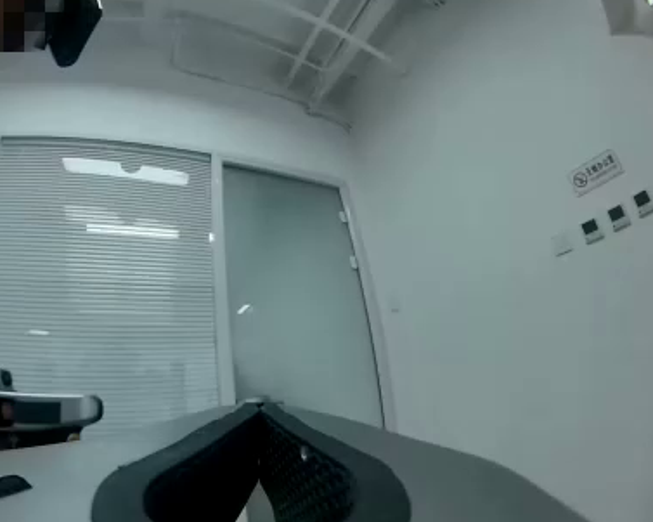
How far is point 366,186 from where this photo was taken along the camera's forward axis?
83.04 inches

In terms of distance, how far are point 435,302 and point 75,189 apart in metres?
1.969

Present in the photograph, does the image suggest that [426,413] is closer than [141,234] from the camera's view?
No

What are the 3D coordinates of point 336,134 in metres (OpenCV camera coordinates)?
(0.129, -1.129, 2.294)

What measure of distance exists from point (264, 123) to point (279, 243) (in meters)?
0.989

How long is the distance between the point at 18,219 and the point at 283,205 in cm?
142.5

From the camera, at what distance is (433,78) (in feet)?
5.427

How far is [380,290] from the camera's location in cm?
175.0

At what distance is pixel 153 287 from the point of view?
2.998ft

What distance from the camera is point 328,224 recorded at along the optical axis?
176.9cm

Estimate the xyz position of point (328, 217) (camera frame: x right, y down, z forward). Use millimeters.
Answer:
(16, -293, 1801)

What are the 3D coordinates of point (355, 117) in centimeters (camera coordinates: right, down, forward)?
(31.7, -131.1, 232.7)

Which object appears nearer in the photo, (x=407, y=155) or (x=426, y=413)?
(x=426, y=413)

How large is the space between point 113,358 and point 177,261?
1.638 feet

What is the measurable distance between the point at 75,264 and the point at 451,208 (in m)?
1.904

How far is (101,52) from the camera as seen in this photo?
120.8 cm

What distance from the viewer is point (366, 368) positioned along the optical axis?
1.456 m

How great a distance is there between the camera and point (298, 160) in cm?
181.8

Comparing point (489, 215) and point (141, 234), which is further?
point (489, 215)

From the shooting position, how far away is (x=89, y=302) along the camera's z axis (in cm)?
72.5

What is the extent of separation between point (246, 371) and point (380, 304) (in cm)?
96.9
